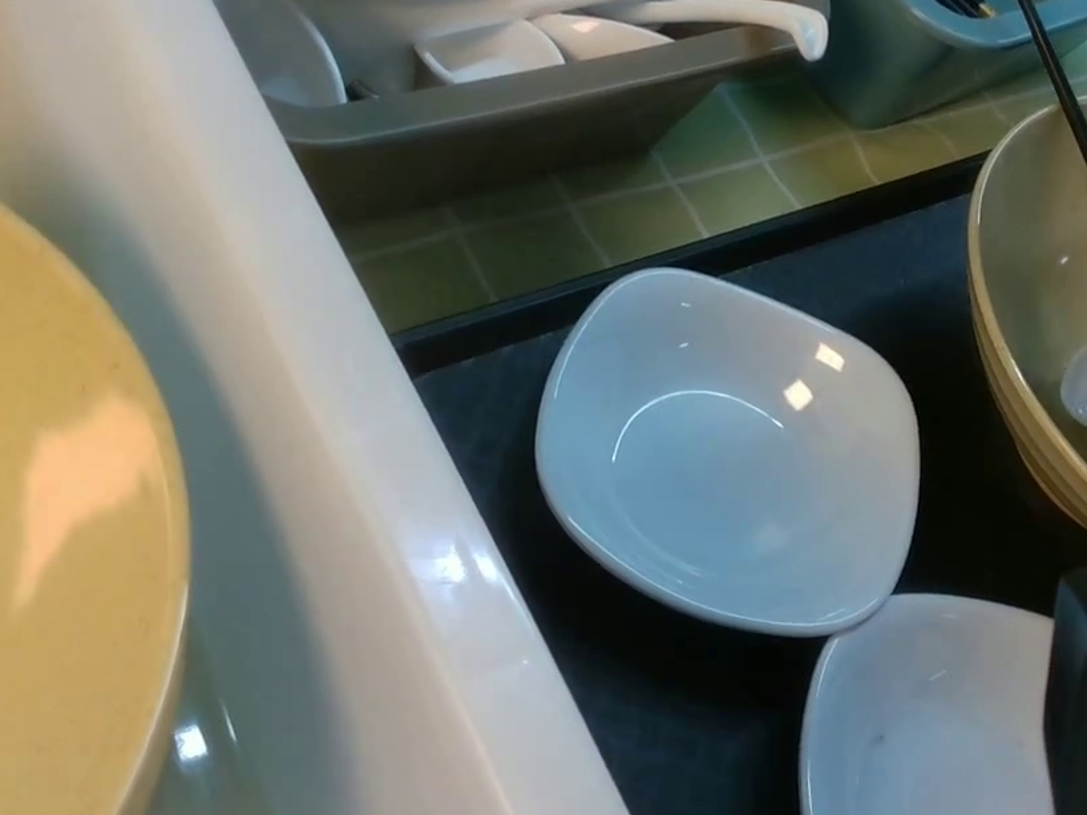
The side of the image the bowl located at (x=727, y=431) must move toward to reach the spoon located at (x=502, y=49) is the left.
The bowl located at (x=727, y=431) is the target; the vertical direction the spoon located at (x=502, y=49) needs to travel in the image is down.
